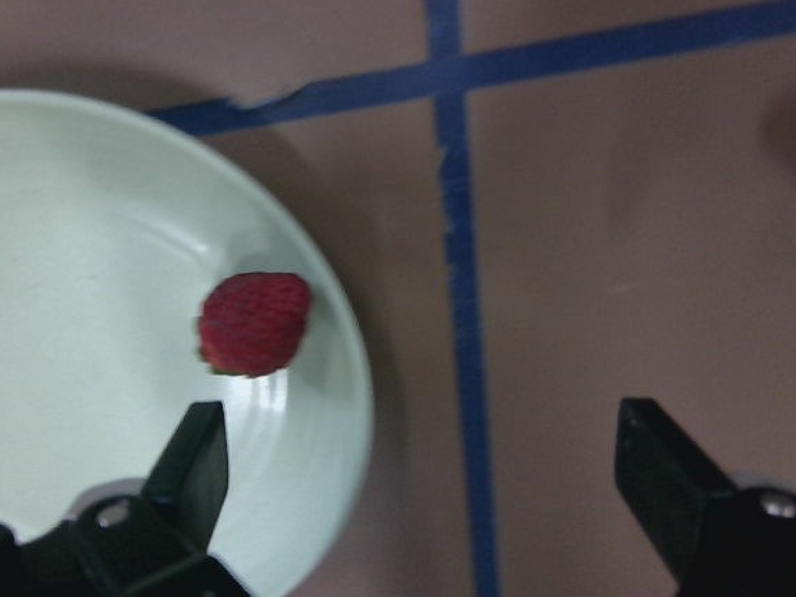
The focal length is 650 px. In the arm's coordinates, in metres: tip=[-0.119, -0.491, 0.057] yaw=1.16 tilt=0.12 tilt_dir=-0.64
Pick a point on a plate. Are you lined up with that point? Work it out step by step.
Plate: pixel (81, 224)
Spot straight below the gripper: (416, 325)
Gap right in the image ≈ -0.102 m
Gap up in the image ≈ 0.036 m
Image right, in the arm's axes = (cos(yaw), sin(yaw)) = (cos(1.16), sin(1.16)) = (0.399, 0.917)
Image up, in the arm's axes = (-sin(yaw), cos(yaw)) = (-0.917, 0.399)
Move = gap right × image right + gap up × image up = -0.102 × (0.399, 0.917) + 0.036 × (-0.917, 0.399) = (-0.074, -0.079) m
Goal = tip + move = (-0.119, -0.491) + (-0.074, -0.079) = (-0.193, -0.570) m
Length of the move = √((-0.074)² + (-0.079)²) = 0.108 m
Lined up (within 0.02 m)? 0.108 ≥ 0.02, so no
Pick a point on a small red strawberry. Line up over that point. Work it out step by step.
Small red strawberry: pixel (252, 322)
Spot straight below the gripper: (416, 325)
Gap right in the image ≈ -0.046 m
Gap up in the image ≈ 0.015 m
Image right, in the arm's axes = (cos(yaw), sin(yaw)) = (cos(1.16), sin(1.16)) = (0.399, 0.917)
Image up, in the arm's axes = (-sin(yaw), cos(yaw)) = (-0.917, 0.399)
Move = gap right × image right + gap up × image up = -0.046 × (0.399, 0.917) + 0.015 × (-0.917, 0.399) = (-0.032, -0.036) m
Goal = tip + move = (-0.119, -0.491) + (-0.032, -0.036) = (-0.151, -0.527) m
Length of the move = √((-0.032)² + (-0.036)²) = 0.048 m
Lined up already (within 0.02 m)? 0.048 ≥ 0.02, so no
